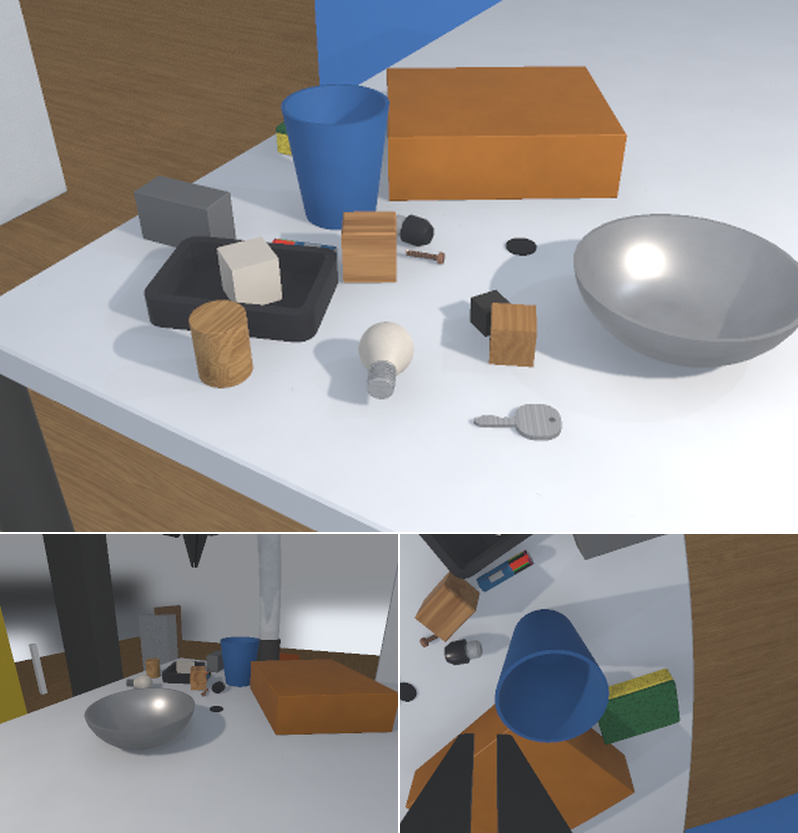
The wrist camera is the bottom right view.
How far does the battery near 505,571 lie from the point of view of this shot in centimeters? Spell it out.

thirty-one centimetres

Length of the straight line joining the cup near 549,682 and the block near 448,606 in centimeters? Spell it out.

twelve centimetres

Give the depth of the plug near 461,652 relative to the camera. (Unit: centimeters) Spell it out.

thirty-three centimetres

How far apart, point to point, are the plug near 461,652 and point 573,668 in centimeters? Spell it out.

ten centimetres

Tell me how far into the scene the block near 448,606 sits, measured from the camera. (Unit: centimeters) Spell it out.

twenty-eight centimetres

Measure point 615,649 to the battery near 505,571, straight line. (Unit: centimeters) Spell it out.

fourteen centimetres

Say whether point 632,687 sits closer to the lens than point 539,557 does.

no

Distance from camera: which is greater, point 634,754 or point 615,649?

point 634,754

